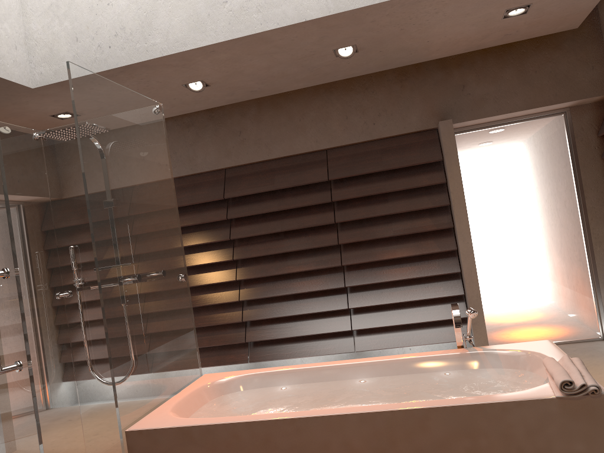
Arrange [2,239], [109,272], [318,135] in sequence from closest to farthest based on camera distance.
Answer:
[2,239] → [109,272] → [318,135]

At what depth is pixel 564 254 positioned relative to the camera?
450 centimetres

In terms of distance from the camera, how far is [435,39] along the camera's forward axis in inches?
147

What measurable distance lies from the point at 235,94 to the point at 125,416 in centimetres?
276

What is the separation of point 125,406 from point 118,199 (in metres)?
0.99

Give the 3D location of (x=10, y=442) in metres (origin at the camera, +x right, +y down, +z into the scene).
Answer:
(-1.21, 0.89, 2.16)

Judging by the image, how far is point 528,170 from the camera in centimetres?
456

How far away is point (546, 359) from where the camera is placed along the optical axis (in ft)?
7.44

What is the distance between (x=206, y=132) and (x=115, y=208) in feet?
8.05

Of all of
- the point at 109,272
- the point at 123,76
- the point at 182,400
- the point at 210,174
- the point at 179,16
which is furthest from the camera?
the point at 210,174

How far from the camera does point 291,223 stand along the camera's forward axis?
468 centimetres

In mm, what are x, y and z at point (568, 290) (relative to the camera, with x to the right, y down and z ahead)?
(2294, 550, 4497)

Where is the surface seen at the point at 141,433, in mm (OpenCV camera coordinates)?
(-717, 925, 2334)

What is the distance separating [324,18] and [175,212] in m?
1.47

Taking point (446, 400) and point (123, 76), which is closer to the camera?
point (446, 400)

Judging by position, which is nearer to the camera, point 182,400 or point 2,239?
point 2,239

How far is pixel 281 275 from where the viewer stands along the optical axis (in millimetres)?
4772

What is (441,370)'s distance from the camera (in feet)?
9.21

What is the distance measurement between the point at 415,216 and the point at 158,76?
2352 mm

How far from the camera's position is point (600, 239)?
14.5ft

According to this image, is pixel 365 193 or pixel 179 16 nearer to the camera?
pixel 179 16

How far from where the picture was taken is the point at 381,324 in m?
4.49

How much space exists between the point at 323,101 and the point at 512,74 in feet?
5.22
